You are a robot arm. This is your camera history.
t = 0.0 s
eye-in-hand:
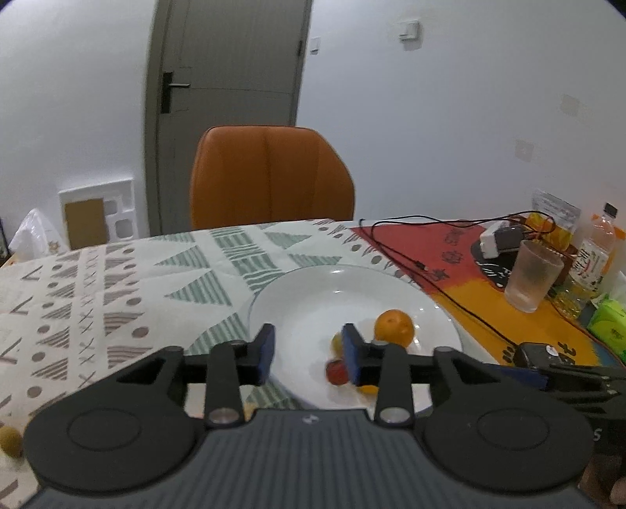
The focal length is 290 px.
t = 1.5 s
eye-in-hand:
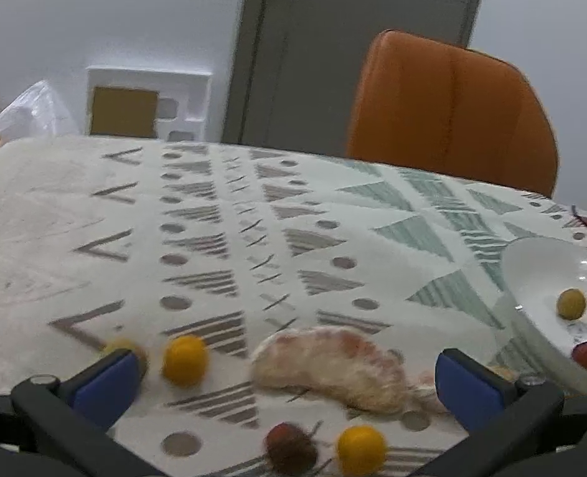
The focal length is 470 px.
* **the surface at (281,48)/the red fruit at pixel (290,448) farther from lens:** the surface at (281,48)
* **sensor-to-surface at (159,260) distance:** 303 mm
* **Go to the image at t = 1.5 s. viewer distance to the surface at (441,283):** 347 mm
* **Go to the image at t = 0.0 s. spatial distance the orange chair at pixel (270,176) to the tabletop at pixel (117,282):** 531 mm
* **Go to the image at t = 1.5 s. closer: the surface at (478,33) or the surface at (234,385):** the surface at (234,385)
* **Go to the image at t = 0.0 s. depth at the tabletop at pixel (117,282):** 309 mm
